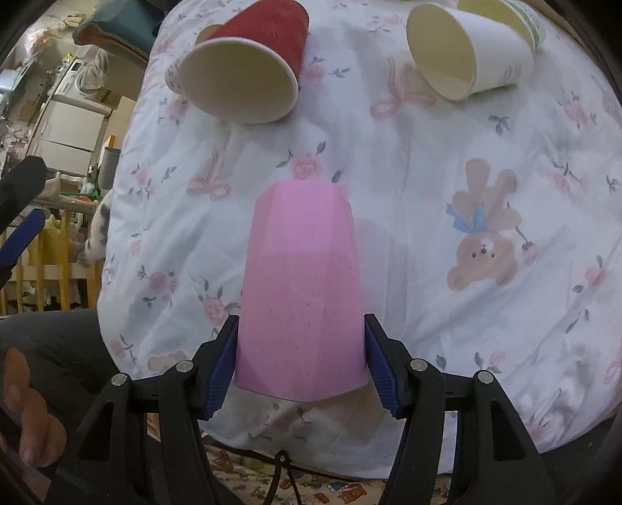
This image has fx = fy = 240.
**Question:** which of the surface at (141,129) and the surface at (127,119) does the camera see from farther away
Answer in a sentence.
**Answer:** The surface at (127,119) is further away.

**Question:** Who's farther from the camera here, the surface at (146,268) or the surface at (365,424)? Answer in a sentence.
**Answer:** The surface at (146,268) is more distant.

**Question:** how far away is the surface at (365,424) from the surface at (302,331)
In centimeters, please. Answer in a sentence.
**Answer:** They're about 8.2 centimeters apart.

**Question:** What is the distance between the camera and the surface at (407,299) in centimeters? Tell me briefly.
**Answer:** 12.1 centimeters.

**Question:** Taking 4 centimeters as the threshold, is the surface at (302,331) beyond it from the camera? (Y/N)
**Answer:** Y.

